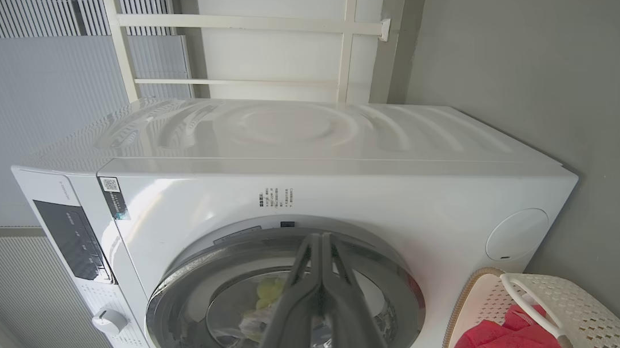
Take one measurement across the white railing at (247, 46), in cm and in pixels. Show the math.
Real span ≈ 72.3 cm
Endpoints: (114, 46), (351, 46)
Apparent span = 351 - 114 = 237 px
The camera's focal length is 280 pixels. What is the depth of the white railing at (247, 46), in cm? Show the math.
Depth = focal length × real span / apparent span = 280 × 72.3 / 237 = 85.4 cm
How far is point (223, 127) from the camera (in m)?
0.44
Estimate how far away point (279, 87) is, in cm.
104.3
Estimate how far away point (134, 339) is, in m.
0.52
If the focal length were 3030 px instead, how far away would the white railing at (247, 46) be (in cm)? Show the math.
Depth = focal length × real span / apparent span = 3030 × 72.3 / 237 = 924.3 cm
